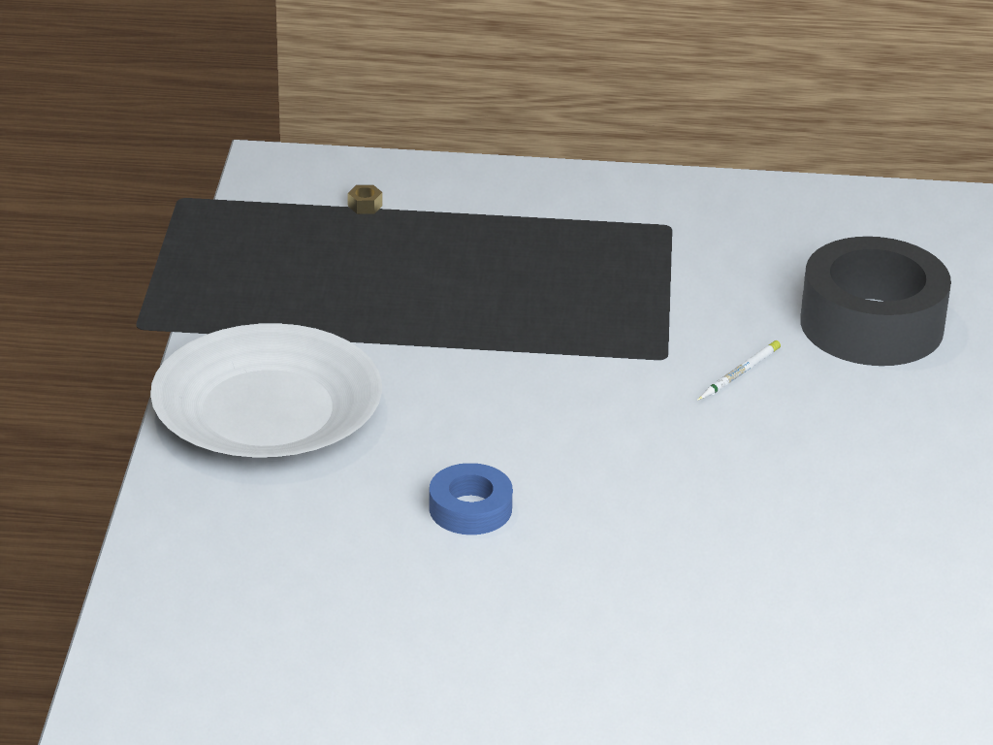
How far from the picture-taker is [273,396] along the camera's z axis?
1.988 meters

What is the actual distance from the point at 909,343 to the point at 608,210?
31.8 cm

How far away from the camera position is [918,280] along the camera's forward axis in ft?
6.836

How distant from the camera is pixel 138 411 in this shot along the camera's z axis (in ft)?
11.122

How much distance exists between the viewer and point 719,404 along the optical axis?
6.558 ft

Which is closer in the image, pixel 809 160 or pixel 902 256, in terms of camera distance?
pixel 902 256

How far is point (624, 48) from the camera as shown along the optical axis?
259.7cm

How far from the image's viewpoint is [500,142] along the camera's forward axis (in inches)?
105.12

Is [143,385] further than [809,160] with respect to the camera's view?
Yes

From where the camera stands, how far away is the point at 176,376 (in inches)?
78.14

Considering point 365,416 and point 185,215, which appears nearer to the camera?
point 365,416

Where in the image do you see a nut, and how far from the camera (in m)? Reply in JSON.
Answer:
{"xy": [365, 199], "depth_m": 2.206}

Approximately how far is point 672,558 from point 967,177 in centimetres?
94.0

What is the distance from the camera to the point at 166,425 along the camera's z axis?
192.4 cm

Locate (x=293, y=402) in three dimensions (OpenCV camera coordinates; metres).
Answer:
(-0.154, 0.022, 1.982)

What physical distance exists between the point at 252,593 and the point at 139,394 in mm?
1651

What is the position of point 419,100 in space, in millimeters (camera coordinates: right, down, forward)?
(-78, -276, 2650)

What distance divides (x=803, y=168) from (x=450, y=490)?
0.899 metres
